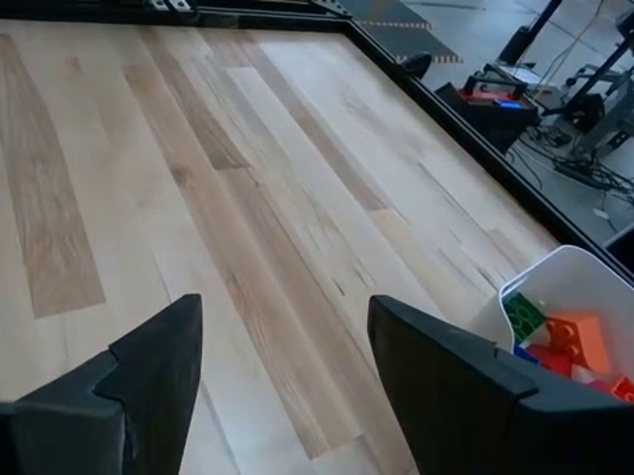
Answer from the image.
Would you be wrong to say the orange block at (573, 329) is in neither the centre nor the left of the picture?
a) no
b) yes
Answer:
a) no
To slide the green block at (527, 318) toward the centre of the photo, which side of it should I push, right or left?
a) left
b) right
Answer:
b) right
